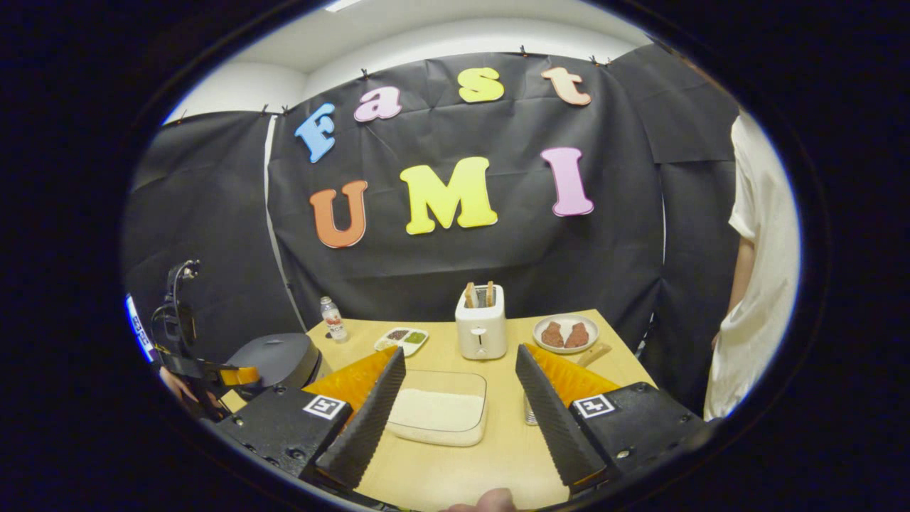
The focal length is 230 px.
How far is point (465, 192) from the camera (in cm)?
83.6
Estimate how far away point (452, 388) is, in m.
0.453
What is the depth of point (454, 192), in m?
0.840
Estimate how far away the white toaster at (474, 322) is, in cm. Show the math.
Real size ~ 12.2 cm
Edge pixels: (456, 324), (505, 321)
Apparent size = sqrt((505 - 456)**2 + (324 - 321)**2) = 49 px
Depth = focal length * real size / apparent size = 230 * 12.2 / 49 = 57.3 cm
